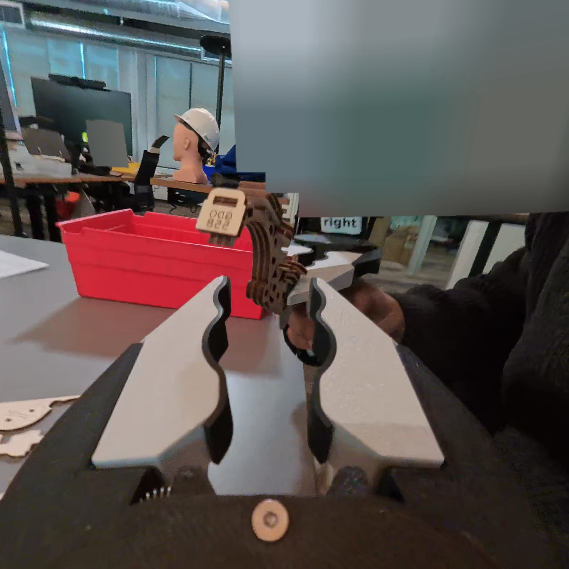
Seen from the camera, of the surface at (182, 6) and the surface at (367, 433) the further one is the surface at (182, 6).
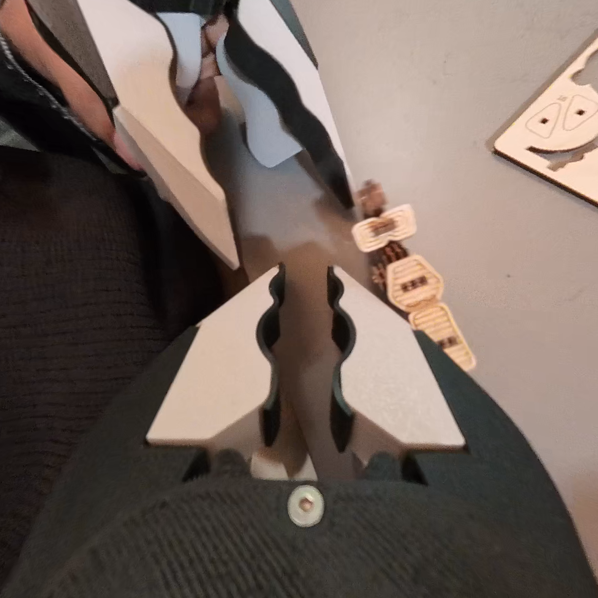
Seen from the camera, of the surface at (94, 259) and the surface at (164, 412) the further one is the surface at (94, 259).
